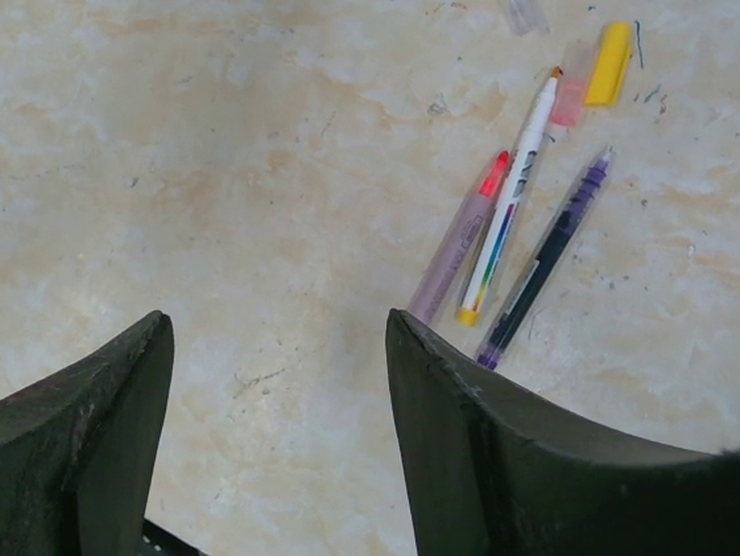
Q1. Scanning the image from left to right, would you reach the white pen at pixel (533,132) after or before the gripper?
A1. after

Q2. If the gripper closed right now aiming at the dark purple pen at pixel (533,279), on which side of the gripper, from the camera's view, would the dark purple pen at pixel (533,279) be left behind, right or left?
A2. right

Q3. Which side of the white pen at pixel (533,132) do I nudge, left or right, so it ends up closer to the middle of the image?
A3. right

